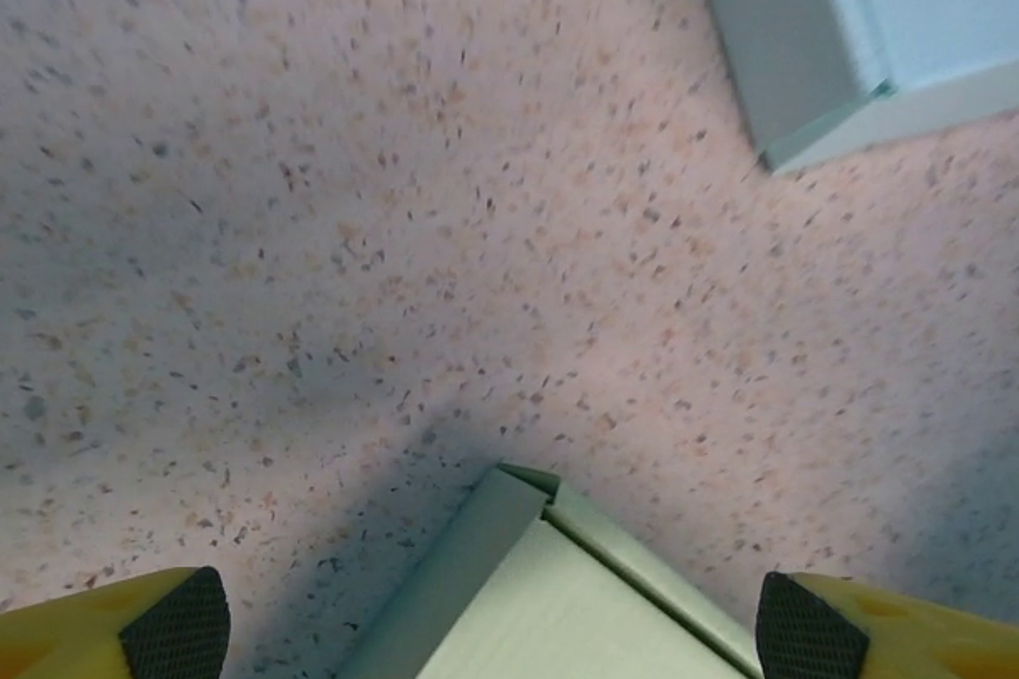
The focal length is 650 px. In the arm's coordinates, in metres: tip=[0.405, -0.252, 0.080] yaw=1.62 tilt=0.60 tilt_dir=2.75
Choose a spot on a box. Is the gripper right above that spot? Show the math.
Box: pixel (854, 57)
Spot straight below the gripper: (417, 522)
Error right in the image ≈ 0.089 m
Error up in the image ≈ 0.106 m
Image right, in the arm's axes = (cos(yaw), sin(yaw)) = (cos(1.62), sin(1.62)) = (-0.049, 0.999)
Image up, in the arm's axes = (-sin(yaw), cos(yaw)) = (-0.999, -0.049)
Move = error right × image right + error up × image up = 0.089 × (-0.049, 0.999) + 0.106 × (-0.999, -0.049) = (-0.110, 0.084) m
New position = tip + move = (0.405, -0.252) + (-0.110, 0.084) = (0.295, -0.168) m
Distance to move = √((-0.110)² + 0.084²) = 0.138 m
Lined up (within 0.02 m)? 0.138 ≥ 0.02, so no
